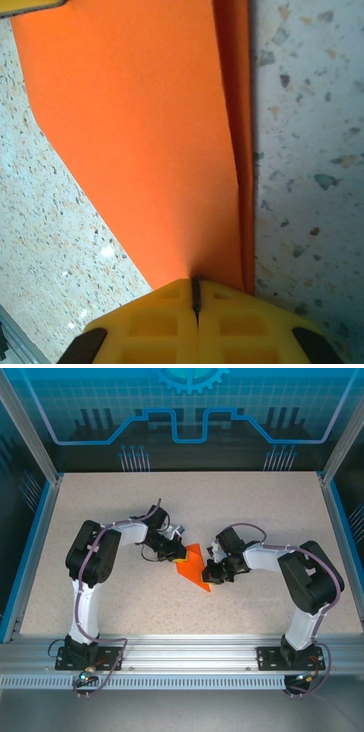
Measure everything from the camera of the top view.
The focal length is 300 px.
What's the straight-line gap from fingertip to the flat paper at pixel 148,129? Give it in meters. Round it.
0.05
